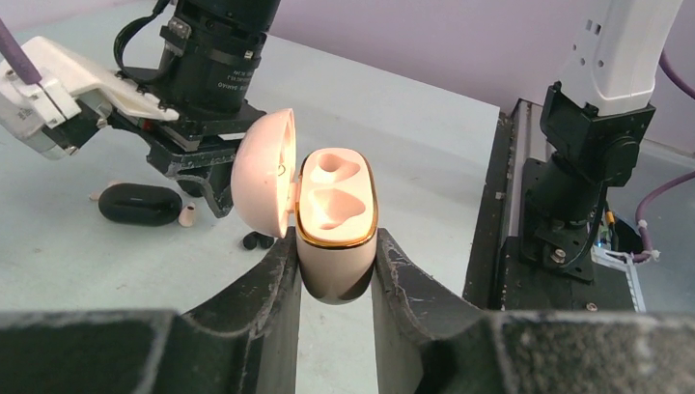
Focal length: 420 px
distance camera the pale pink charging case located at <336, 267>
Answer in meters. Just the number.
0.109
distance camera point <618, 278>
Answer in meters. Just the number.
0.402
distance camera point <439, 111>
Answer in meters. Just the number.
0.631
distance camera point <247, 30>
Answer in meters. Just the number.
0.245
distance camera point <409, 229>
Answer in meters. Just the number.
0.415
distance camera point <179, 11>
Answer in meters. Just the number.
0.240
